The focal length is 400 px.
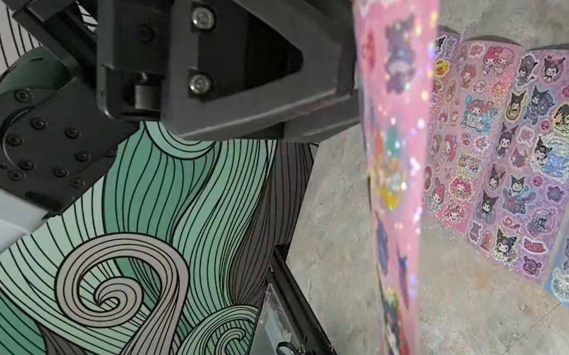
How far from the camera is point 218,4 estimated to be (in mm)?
158

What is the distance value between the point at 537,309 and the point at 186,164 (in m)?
0.564

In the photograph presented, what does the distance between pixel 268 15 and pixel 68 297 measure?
702mm

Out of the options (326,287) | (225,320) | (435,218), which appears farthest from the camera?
(225,320)

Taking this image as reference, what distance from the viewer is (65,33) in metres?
0.241

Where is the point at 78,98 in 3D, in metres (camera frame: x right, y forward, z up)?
(-0.103, 0.249, 0.039)

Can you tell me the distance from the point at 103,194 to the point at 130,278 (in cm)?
14.4

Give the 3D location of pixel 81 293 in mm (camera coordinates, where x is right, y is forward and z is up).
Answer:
(-300, 730, -170)

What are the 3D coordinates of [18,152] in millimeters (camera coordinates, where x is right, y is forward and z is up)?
(-133, 255, 12)

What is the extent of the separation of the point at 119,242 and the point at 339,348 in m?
0.392

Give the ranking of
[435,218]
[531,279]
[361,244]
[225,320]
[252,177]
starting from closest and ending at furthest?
[531,279] < [435,218] < [361,244] < [252,177] < [225,320]

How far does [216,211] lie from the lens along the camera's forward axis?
744 mm

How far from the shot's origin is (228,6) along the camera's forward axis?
158 mm

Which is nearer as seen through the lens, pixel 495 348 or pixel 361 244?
pixel 495 348

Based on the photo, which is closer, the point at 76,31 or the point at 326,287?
the point at 76,31

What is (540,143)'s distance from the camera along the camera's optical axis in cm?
27.1

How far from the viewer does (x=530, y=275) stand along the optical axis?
266 mm

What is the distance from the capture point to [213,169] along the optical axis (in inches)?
28.28

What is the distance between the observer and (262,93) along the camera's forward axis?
0.464 ft

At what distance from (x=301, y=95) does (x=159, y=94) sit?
2.87 inches

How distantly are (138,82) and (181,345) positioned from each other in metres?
0.729

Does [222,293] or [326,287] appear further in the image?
[222,293]

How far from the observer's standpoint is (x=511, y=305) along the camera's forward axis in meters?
0.283
